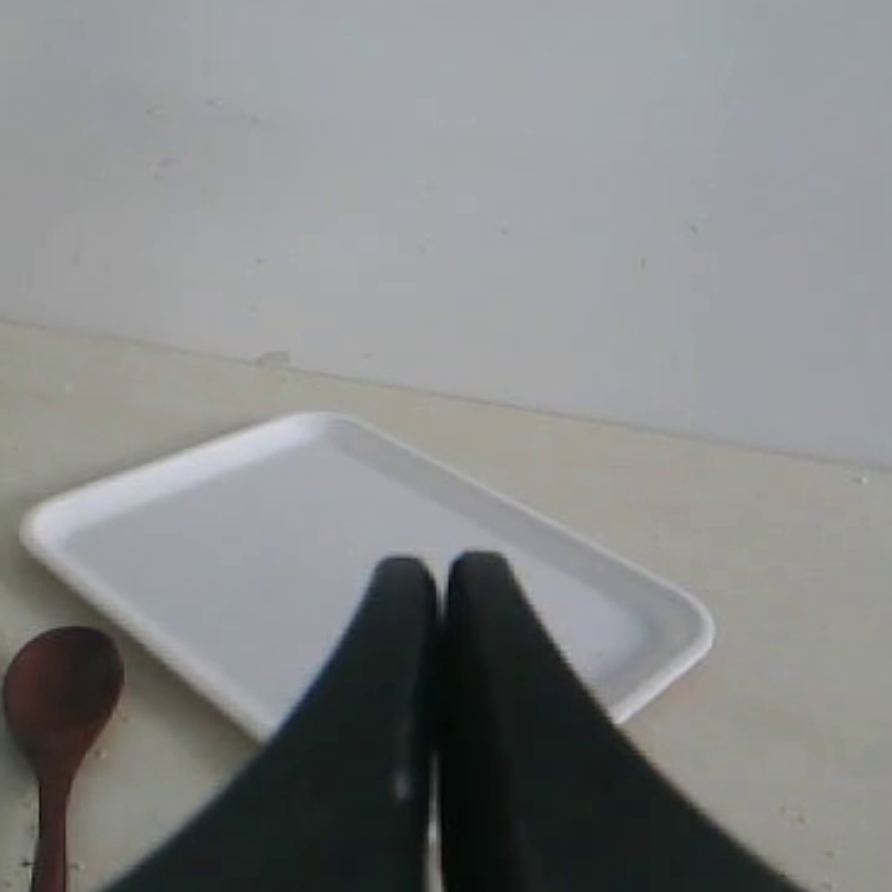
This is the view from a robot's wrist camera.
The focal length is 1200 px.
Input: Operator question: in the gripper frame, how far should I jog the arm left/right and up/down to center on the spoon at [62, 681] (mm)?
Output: left by 135 mm, then down by 200 mm
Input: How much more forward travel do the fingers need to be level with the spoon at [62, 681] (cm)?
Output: 26.1 cm
